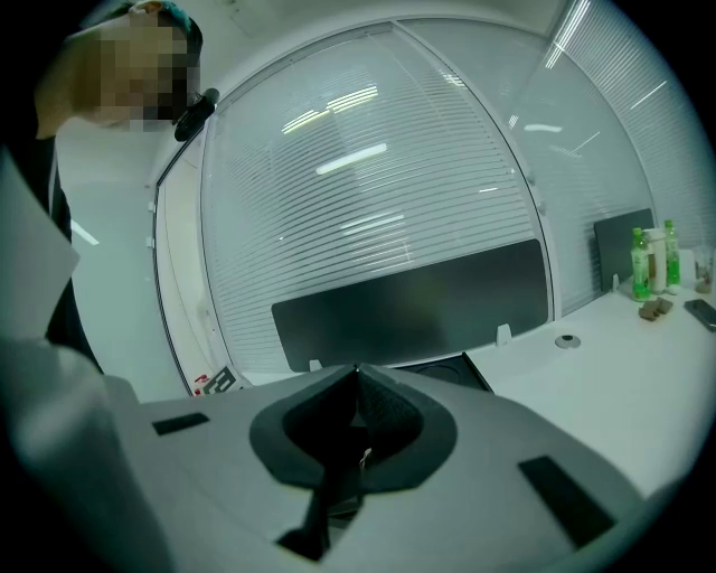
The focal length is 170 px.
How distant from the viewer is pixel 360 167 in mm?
439

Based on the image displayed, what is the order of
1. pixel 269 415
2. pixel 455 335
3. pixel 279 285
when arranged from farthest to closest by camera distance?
pixel 279 285
pixel 455 335
pixel 269 415

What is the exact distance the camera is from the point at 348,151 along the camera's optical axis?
0.444m

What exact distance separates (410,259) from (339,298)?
213 millimetres

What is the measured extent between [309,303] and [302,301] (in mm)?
23

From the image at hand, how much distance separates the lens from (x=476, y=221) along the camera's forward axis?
377 millimetres

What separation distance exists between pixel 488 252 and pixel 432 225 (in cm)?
15.7

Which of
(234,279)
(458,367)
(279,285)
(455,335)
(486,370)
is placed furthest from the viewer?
(234,279)

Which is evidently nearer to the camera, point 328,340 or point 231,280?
point 328,340

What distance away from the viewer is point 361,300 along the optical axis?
17.04 inches

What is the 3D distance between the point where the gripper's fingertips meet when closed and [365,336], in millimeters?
346

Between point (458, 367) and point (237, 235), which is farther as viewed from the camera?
point (237, 235)

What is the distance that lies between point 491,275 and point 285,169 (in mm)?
706

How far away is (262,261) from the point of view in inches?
21.21

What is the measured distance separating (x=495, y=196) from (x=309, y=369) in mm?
750

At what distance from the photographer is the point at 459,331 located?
380mm

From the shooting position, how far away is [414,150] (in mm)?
398

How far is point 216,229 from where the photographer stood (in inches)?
23.53

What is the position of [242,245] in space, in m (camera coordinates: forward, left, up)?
(0.560, 0.429, 0.143)

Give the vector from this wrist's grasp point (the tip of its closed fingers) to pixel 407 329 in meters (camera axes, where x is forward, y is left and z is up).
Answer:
(0.305, -0.139, -0.064)

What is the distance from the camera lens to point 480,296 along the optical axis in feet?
1.185

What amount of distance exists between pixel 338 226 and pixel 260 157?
0.476 metres

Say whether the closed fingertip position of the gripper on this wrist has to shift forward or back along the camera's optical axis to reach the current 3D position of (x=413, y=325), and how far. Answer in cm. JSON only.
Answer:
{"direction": "forward", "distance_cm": 30.1}

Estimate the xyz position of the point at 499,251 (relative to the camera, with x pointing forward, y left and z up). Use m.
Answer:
(0.340, -0.355, 0.080)

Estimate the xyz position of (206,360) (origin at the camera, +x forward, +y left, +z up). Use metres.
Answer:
(1.261, 1.484, -0.769)

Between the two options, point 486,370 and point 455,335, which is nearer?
point 486,370

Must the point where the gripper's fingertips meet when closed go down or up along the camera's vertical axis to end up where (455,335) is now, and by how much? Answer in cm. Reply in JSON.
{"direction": "down", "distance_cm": 7.9}
